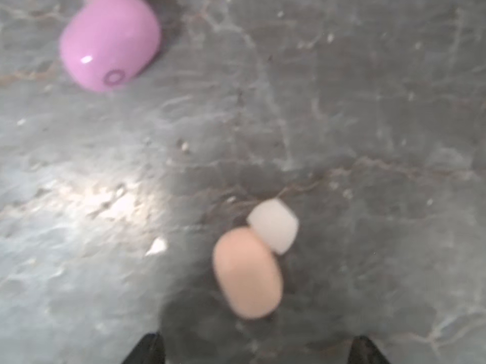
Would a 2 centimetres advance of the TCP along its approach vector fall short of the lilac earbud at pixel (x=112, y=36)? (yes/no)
No
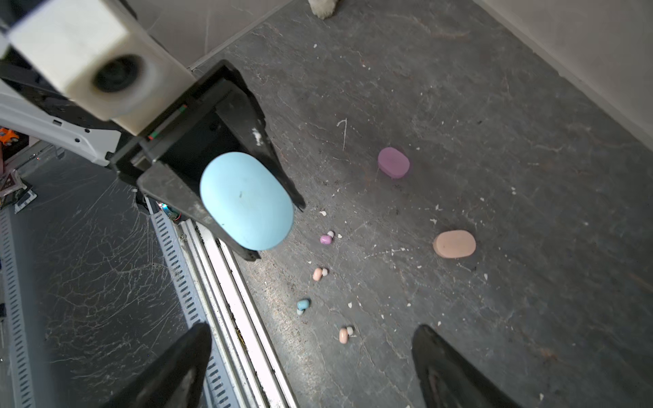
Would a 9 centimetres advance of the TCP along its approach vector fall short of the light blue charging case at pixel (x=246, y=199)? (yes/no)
No
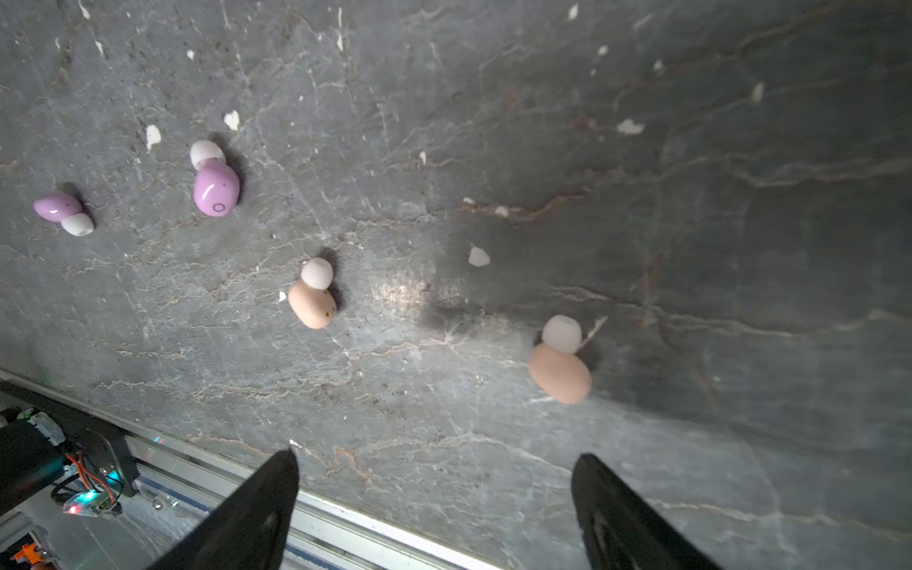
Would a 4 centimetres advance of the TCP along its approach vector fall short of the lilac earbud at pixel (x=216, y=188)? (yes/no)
Yes
